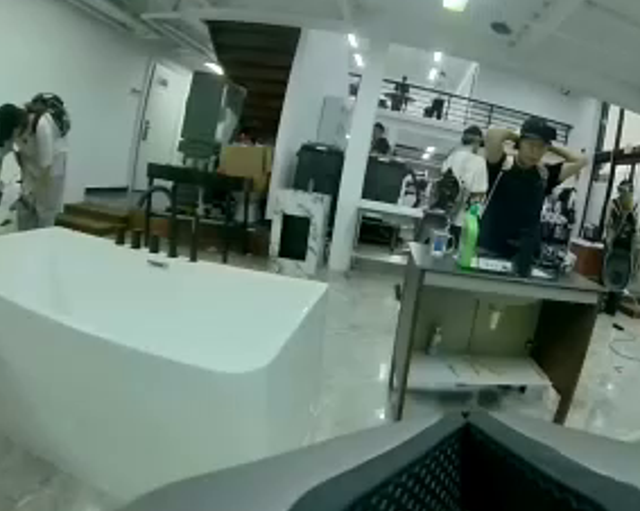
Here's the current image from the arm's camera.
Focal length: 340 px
- From this vantage point, how far off is the point at 618,358?
[A] 4.3 feet
[B] 12.0 feet
[C] 6.1 feet
[D] 8.5 feet
- C
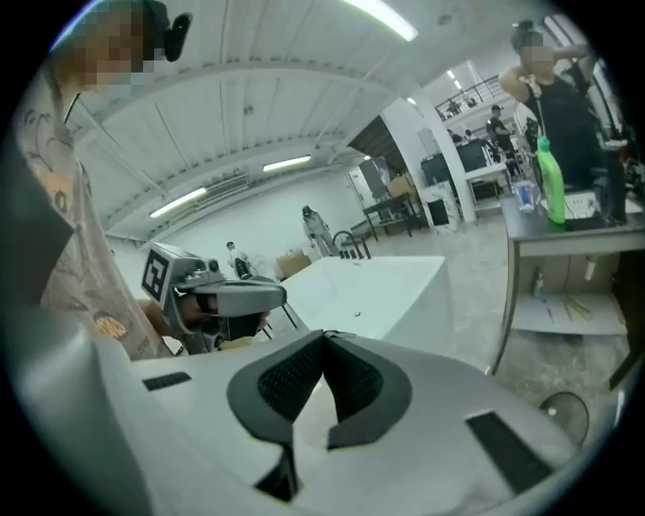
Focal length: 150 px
- From this vantage point, how far off is the point at 278,226?
[A] 9.1 feet
[B] 13.5 feet
- B
